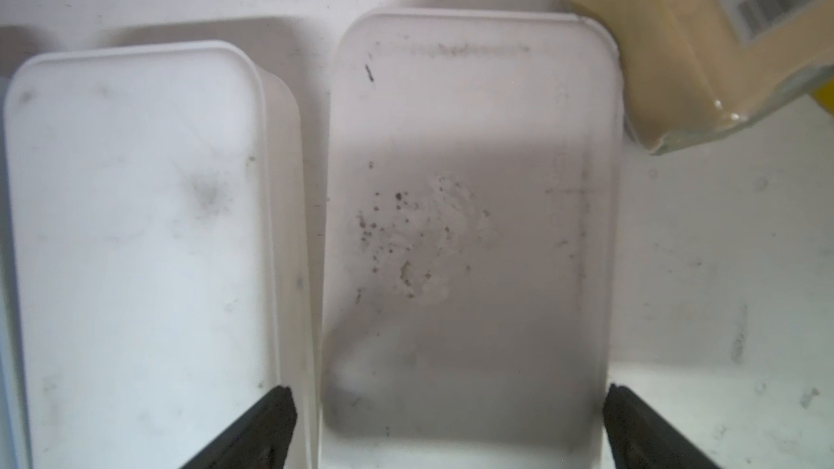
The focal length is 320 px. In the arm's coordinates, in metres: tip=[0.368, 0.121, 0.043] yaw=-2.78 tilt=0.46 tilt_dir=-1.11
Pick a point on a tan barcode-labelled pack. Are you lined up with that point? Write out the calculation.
Tan barcode-labelled pack: pixel (712, 38)
Where the gripper would land: (451, 403)
Gap right in the picture: about 0.065 m
Gap up in the picture: about 0.093 m
Picture right, in the arm's axes = (cos(yaw), sin(yaw)) = (cos(-2.78), sin(-2.78)) = (-0.935, -0.354)
Picture up, in the arm's axes = (-sin(yaw), cos(yaw)) = (0.354, -0.935)
Move = gap right * picture right + gap up * picture up = 0.065 * (-0.935, -0.354) + 0.093 * (0.354, -0.935) = (-0.028, -0.110) m
New position = tip + move = (0.368, 0.121) + (-0.028, -0.110) = (0.340, 0.011) m
Distance to move = sqrt((-0.028)^2 + (-0.110)^2) = 0.114 m
Lined up (within 0.02 m)? 0.114 >= 0.02, so no
